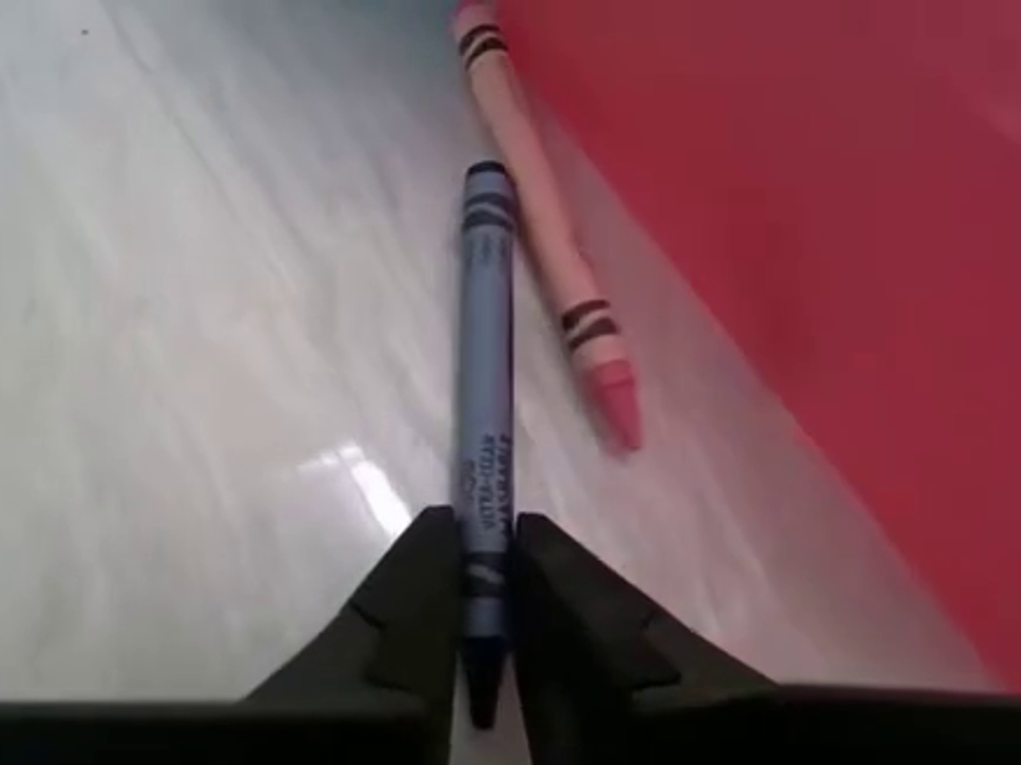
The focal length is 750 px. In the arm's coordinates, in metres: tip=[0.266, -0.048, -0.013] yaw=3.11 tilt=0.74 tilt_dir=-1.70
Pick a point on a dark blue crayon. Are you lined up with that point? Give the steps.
Dark blue crayon: pixel (480, 349)
Going straight down, the gripper lands at: (472, 548)
Offset right in the picture: about -0.001 m
Offset up in the picture: about 0.025 m
Picture right, in the arm's axes = (cos(yaw), sin(yaw)) = (cos(3.11), sin(3.11)) = (-1.000, 0.032)
Picture up, in the arm's axes = (-sin(yaw), cos(yaw)) = (-0.032, -1.000)
Move = offset right * picture right + offset up * picture up = -0.001 * (-1.000, 0.032) + 0.025 * (-0.032, -1.000) = (0.000, -0.025) m
New position = tip + move = (0.266, -0.048) + (0.000, -0.025) = (0.266, -0.073) m
Length of the move = sqrt(0.000^2 + (-0.025)^2) = 0.025 m
Lined up (within 0.02 m)? 0.025 >= 0.02, so no
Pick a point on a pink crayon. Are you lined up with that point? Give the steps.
Pink crayon: pixel (545, 256)
Going straight down, the gripper lands at: (472, 548)
Offset right in the picture: about 0.010 m
Offset up in the picture: about 0.041 m
Picture right, in the arm's axes = (cos(yaw), sin(yaw)) = (cos(3.11), sin(3.11)) = (-1.000, 0.032)
Picture up, in the arm's axes = (-sin(yaw), cos(yaw)) = (-0.032, -1.000)
Move = offset right * picture right + offset up * picture up = 0.010 * (-1.000, 0.032) + 0.041 * (-0.032, -1.000) = (-0.011, -0.041) m
New position = tip + move = (0.266, -0.048) + (-0.011, -0.041) = (0.255, -0.089) m
Length of the move = sqrt((-0.011)^2 + (-0.041)^2) = 0.042 m
Lined up (within 0.02 m)? 0.042 >= 0.02, so no
